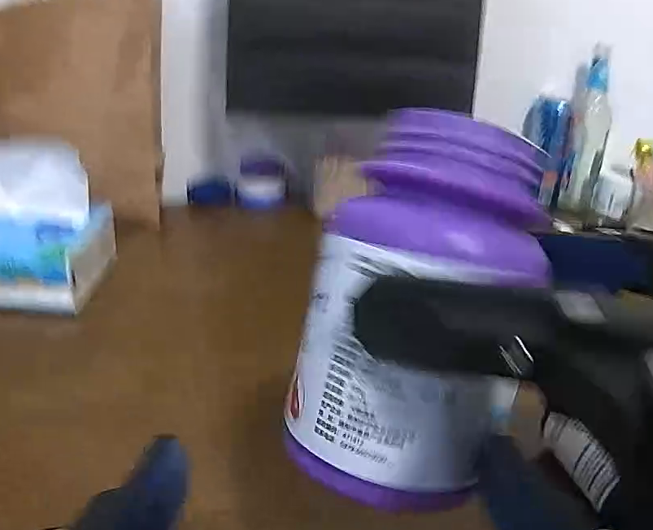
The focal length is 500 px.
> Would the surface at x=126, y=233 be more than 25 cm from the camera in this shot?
yes
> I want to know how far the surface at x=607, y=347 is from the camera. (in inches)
about 2.7 in
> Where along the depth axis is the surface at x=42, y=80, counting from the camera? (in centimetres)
about 44.2 cm
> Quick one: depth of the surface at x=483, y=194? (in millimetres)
about 108 mm
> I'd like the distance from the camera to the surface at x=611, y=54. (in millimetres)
about 647 mm
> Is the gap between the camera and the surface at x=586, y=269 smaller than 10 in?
yes
